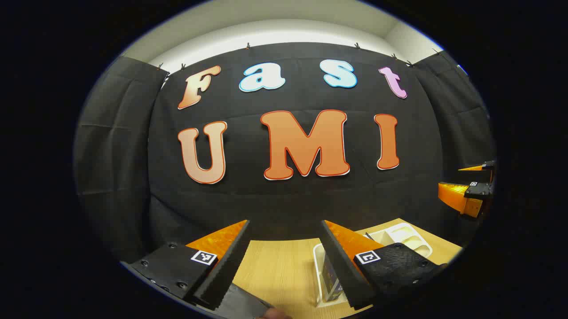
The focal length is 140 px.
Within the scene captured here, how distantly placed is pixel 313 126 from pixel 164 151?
2.855ft

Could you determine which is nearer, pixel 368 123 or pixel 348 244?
pixel 348 244

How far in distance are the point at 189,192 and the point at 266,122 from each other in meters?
0.60

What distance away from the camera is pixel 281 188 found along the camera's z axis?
0.62 metres

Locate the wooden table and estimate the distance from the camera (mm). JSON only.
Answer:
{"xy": [280, 270], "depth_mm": 417}

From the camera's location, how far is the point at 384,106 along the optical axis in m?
0.57

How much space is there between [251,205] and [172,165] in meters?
0.55

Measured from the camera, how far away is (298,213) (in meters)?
0.64

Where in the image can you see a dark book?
(332,278)

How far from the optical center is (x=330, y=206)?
0.62 metres

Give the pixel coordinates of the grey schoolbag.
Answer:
[242,303]

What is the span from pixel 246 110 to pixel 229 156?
257 mm

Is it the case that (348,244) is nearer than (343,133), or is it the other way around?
(348,244)

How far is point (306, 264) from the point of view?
17.37 inches

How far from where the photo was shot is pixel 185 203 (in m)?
0.66

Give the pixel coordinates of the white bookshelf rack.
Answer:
(317, 266)

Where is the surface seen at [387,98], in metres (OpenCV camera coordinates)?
(0.599, -0.422, 0.570)

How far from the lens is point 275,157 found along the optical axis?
60.2 centimetres

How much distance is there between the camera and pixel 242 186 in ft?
2.06

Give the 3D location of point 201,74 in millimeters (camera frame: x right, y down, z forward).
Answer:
(-538, -665, 637)
